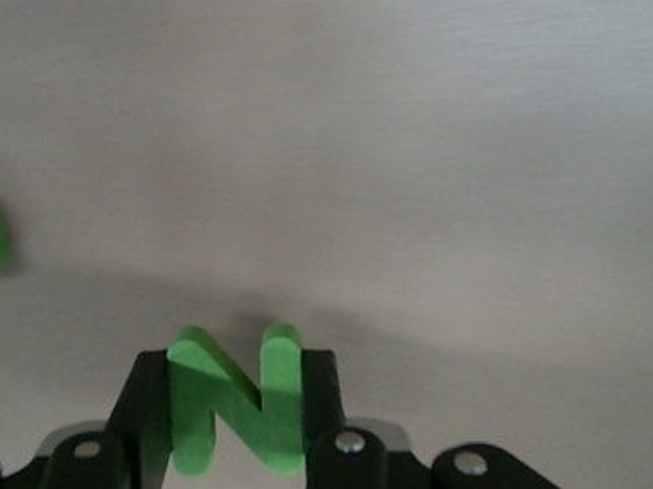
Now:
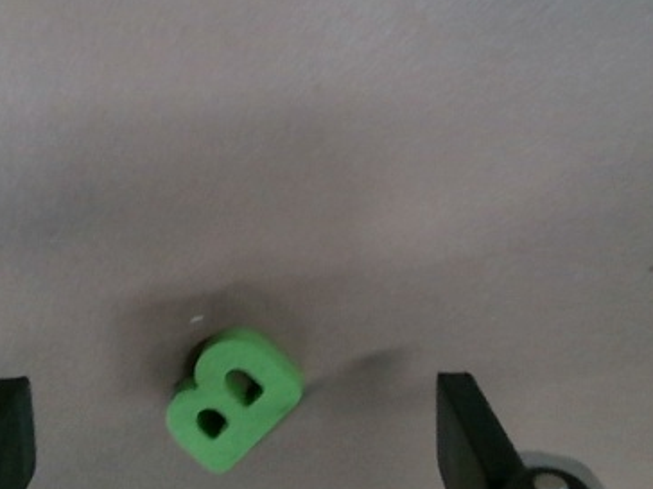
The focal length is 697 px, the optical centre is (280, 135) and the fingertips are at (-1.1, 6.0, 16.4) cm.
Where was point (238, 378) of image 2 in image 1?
out of view
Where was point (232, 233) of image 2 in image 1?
[13, 102]
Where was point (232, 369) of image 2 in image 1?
out of view
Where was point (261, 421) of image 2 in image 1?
out of view
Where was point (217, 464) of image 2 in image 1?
out of view
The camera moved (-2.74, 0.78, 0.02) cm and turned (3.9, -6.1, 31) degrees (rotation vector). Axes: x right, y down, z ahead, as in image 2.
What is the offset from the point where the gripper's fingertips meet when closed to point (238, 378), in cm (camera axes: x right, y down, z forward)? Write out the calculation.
In image 1: out of view, so can't triangulate
Estimated depth ≈ 17.0 cm
Right of the camera = (x − centre x) × depth ÷ focal length = (238 − 280) × 17.0 ÷ 697 = -1.0 cm
Down from the camera = (y − centre y) × depth ÷ focal length = (378 − 135) × 17.0 ÷ 697 = 5.9 cm
From the fingertips = (right, down, depth) − fingertips = (-1.0, 5.9, 17.0) − (-1.1, 6.0, 16.4) = (0.1, -0.1, 0.6) cm
Would closing now pinch that exact spot? maybe
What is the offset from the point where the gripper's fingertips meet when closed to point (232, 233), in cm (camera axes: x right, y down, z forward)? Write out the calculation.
In image 1: (13, 102)
Lens distortion: small
Without the rotation = (13, 102) rotated by (-3.9, 6.1, -31) degrees = (123, 267)
Parallax in x = 123 − 232 = -109 px
Pixels from centre = 123 − 280 = -157 px
Depth = (focal length × move right − pixels from centre × move ahead) ÷ parallax = (697 × (-2.74) − (-157) × 0.02) ÷ (-109) = (-1909.78 − (-3.14)) ÷ (-109) = -1906.64 ÷ (-109) = 17.5 cm
Right of the camera = (x − centre x) × depth ÷ focal length = (232 − 280) × 17.5 ÷ 697 = -1.2 cm
Down from the camera = (y − centre y) × depth ÷ focal length = (233 − 135) × 17.5 ÷ 697 = 2.5 cm
From the fingertips = (right, down, depth) − fingertips = (-1.2, 2.5, 17.5) − (-1.1, 6.0, 16.4) = (-0.1, -3.5, 1.1) cm
Would closing now pinch that exact spot? no
